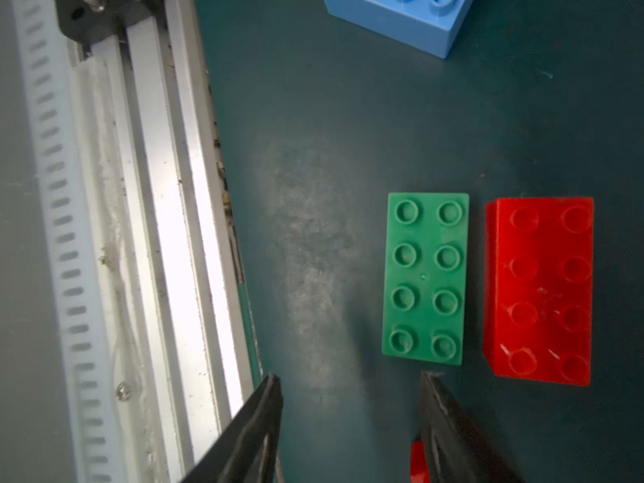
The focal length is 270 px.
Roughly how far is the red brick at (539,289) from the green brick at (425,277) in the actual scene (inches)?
roughly 1.5 inches
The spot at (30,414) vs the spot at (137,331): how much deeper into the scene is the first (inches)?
roughly 1.1 inches
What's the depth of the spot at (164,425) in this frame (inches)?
roughly 6.7 inches
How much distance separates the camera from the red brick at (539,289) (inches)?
roughly 3.6 inches
